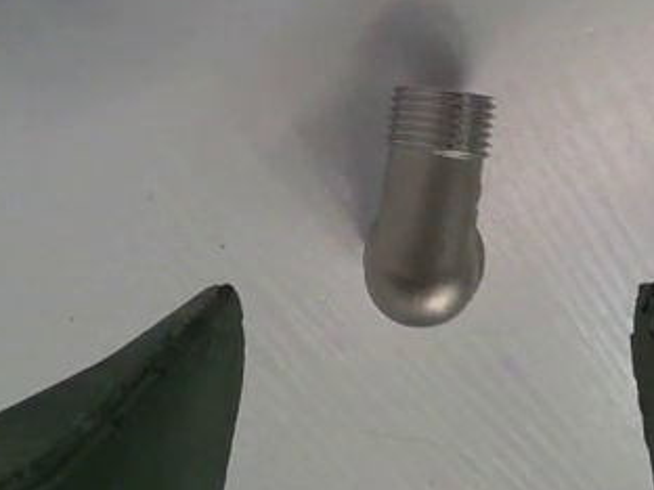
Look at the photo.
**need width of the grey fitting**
0.018 m

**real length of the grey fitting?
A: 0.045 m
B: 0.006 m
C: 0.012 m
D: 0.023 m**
A

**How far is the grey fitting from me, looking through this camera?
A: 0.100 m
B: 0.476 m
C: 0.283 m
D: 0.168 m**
D

